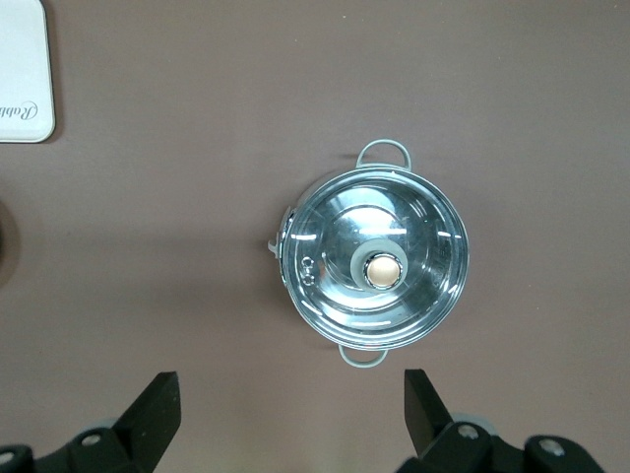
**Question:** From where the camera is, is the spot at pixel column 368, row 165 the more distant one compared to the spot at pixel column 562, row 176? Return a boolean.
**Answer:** false

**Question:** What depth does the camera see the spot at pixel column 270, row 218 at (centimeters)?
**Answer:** I'd estimate 61.6cm.

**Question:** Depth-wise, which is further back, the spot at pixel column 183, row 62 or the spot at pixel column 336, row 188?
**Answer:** The spot at pixel column 183, row 62 lies farther out.

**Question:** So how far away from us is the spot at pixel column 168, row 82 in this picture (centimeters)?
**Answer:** The depth is 58.4cm.

